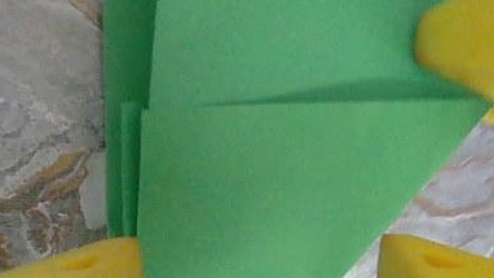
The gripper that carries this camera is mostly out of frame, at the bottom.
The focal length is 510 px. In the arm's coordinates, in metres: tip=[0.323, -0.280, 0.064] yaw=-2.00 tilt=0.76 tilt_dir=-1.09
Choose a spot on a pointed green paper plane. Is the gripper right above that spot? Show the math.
Pointed green paper plane: pixel (294, 126)
Where the gripper would land: (191, 237)
Offset right in the image: about 0.024 m
Offset up in the image: about 0.026 m
Image right, in the arm's axes = (cos(yaw), sin(yaw)) = (cos(-2.00), sin(-2.00)) = (-0.416, -0.909)
Image up, in the arm's axes = (-sin(yaw), cos(yaw)) = (0.909, -0.416)
Move = offset right * image right + offset up * image up = 0.024 * (-0.416, -0.909) + 0.026 * (0.909, -0.416) = (0.014, -0.033) m
Goal = tip + move = (0.323, -0.280) + (0.014, -0.033) = (0.337, -0.313) m
Length of the move = sqrt(0.014^2 + (-0.033)^2) = 0.036 m
Lined up (within 0.02 m)? 0.036 >= 0.02, so no
